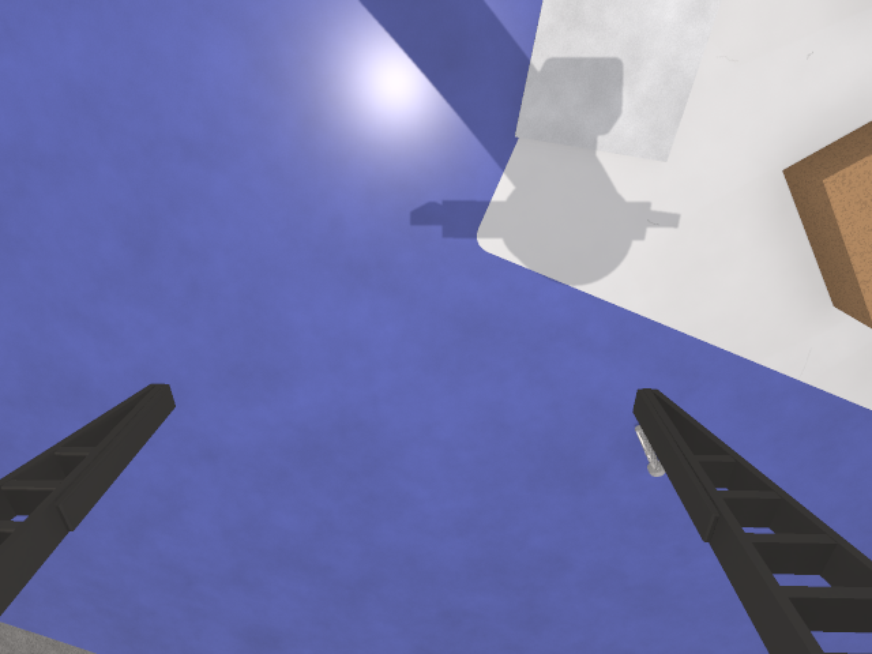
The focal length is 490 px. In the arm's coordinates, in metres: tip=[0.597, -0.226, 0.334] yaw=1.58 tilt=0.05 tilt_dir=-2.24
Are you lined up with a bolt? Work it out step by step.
Bolt: pixel (653, 462)
Where the gripper would land: (448, 184)
Offset right in the image ≈ 0.188 m
Offset up in the image ≈ -0.245 m
Image right, in the arm's axes = (cos(yaw), sin(yaw)) = (cos(1.58), sin(1.58)) = (-0.009, 1.000)
Image up, in the arm's axes = (-sin(yaw), cos(yaw)) = (-1.000, -0.009)
Move = offset right × image right + offset up × image up = 0.188 × (-0.009, 1.000) + (-0.245) × (-1.000, -0.009) = (0.243, 0.190) m
Goal = tip + move = (0.597, -0.226) + (0.243, 0.190) = (0.840, -0.036) m
Length of the move = √(0.243² + 0.190²) = 0.308 m
Lined up (within 0.02 m)? 0.308 ≥ 0.02, so no
